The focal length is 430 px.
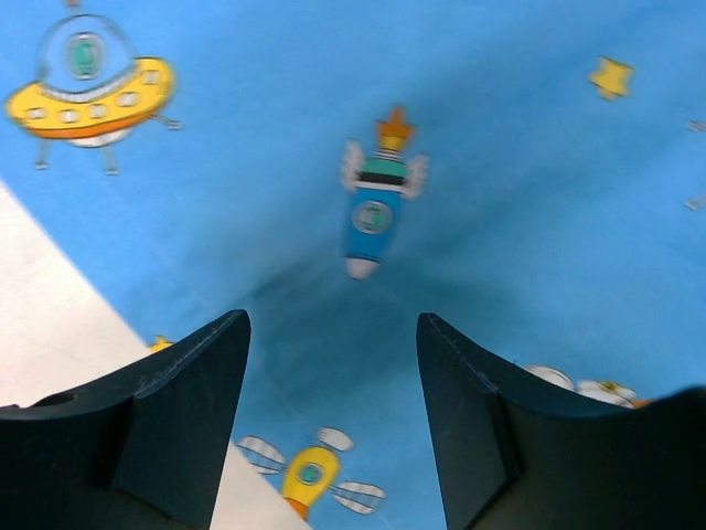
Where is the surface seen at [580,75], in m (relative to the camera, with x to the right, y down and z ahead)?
(0.078, -0.066, 0.143)

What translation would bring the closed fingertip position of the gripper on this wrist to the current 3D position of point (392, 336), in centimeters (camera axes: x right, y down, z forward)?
(2.2, 0.8, 1.7)

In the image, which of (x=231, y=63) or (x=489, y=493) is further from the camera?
(x=231, y=63)

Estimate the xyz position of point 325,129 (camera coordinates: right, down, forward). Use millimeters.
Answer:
(-8, -48, 146)

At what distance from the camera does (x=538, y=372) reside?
0.172m

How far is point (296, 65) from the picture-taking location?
0.462 feet

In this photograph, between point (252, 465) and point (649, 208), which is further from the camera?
point (252, 465)

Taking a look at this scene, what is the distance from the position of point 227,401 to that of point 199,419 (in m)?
0.023

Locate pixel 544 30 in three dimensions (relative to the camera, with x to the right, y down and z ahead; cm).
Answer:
(6.4, -7.9, 13.9)

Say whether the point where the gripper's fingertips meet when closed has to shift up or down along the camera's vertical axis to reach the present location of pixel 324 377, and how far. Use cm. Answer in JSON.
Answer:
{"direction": "down", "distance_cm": 2.5}

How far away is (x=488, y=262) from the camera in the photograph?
16.0 centimetres

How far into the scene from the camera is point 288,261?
6.22 inches

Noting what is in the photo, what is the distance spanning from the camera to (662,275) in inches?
6.39

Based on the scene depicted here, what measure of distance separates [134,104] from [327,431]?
14.1 cm

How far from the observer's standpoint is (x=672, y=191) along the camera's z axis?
6.07 inches

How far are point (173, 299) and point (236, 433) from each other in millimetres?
61

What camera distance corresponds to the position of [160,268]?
15.8 centimetres

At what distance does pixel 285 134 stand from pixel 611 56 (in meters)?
0.112

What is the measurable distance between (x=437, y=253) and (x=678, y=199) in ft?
0.295

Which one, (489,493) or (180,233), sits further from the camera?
(180,233)

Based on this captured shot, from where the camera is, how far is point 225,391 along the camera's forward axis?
0.124 m

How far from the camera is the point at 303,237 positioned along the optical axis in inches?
6.14

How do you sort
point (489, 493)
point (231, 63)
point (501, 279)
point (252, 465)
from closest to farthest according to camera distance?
point (489, 493) → point (231, 63) → point (501, 279) → point (252, 465)

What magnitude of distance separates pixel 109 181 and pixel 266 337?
0.079m

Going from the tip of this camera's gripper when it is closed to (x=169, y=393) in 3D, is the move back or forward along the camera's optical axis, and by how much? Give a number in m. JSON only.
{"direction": "back", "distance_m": 0.064}

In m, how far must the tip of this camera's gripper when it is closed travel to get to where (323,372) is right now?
0.031

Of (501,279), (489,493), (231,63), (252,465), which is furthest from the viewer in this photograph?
(252,465)
